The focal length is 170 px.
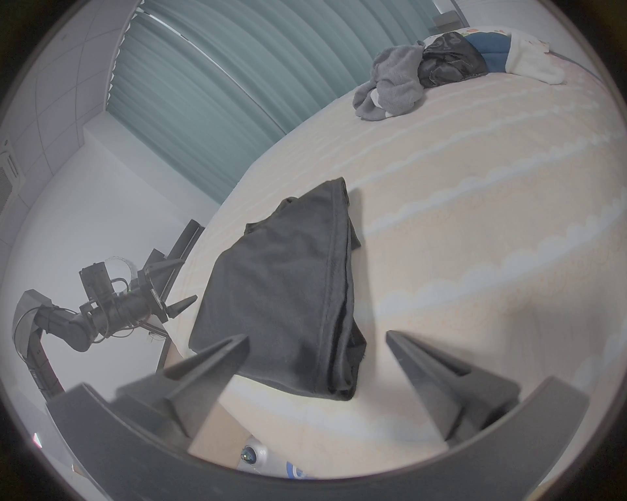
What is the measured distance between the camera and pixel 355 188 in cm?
19.9

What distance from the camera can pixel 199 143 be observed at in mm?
1575

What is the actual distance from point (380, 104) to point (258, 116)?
1.59 metres

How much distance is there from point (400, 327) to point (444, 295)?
1.33 inches

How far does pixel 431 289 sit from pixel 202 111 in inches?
88.03

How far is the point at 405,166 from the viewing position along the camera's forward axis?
163 mm

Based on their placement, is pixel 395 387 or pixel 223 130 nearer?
pixel 395 387

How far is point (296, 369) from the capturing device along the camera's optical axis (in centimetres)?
10.9

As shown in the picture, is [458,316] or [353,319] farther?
[353,319]

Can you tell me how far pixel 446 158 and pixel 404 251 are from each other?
11.6 centimetres

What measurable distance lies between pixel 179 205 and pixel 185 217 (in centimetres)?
19.9

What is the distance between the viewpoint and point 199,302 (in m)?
0.35

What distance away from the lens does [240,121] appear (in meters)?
1.35

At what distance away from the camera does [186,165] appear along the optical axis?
1855 mm

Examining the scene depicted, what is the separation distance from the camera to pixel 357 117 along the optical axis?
0.36m

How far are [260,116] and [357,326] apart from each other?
73.59 inches

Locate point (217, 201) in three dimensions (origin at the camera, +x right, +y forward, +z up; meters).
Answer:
(-1.515, 2.413, 0.791)

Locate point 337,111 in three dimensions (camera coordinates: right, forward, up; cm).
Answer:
(10.2, 56.7, 57.2)

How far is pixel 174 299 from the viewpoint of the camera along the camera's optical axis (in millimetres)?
597

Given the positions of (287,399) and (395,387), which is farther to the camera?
(287,399)

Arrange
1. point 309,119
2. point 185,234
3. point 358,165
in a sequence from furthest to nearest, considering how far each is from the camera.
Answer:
point 185,234
point 309,119
point 358,165

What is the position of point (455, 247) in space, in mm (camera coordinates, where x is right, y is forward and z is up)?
(96, 94, 2)

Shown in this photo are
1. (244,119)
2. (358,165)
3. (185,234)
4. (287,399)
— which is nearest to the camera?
(287,399)
